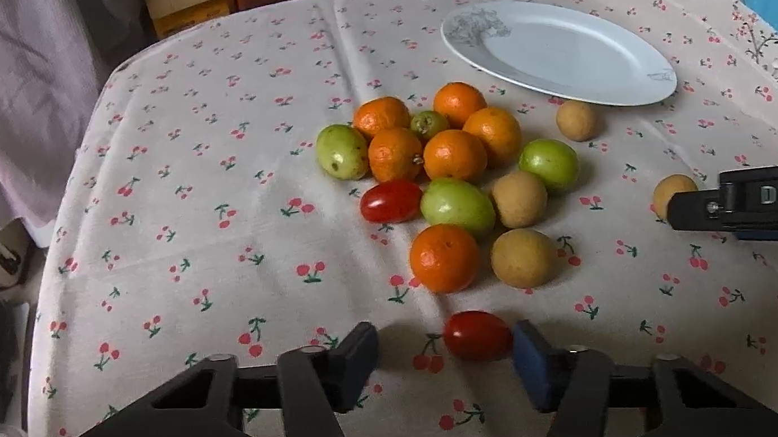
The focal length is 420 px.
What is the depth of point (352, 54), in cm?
32.2
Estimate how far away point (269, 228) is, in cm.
20.4
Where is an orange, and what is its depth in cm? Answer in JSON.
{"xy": [445, 250], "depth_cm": 17.3}
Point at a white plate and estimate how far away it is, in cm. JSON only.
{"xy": [554, 50], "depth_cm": 33.6}
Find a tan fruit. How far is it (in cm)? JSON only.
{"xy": [519, 194], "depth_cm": 19.8}
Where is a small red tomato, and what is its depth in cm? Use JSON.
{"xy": [473, 334], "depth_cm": 15.6}
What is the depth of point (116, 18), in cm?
38.4
